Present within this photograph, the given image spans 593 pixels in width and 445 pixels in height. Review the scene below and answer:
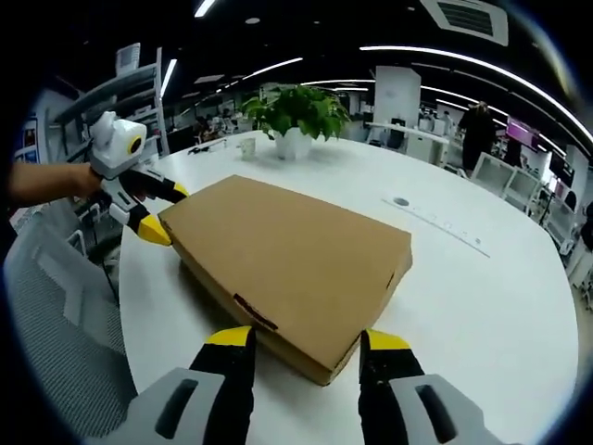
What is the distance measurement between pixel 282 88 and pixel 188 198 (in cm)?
48.5

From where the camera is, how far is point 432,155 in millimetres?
2407

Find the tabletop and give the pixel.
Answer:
(483,296)

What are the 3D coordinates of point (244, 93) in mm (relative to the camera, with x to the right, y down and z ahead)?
(-2005, -4753, 4918)

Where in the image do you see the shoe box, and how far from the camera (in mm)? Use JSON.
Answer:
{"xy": [287, 259], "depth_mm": 146}

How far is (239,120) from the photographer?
15.560ft

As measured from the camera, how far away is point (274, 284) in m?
0.13

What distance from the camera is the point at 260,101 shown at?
0.57 meters

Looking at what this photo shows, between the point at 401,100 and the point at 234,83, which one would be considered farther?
the point at 234,83

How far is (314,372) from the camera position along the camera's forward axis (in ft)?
0.32

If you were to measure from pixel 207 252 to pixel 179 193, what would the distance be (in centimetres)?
16.8

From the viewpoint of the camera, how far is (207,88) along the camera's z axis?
4.39 m

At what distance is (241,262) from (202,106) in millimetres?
7029

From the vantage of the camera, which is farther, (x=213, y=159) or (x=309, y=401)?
(x=213, y=159)

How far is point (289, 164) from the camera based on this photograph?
65.6 centimetres

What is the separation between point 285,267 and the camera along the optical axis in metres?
0.14

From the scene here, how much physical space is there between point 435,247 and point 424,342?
19.0 centimetres

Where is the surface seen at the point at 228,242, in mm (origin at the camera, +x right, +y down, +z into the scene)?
(-69, 4, 167)

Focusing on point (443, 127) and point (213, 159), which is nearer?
point (213, 159)
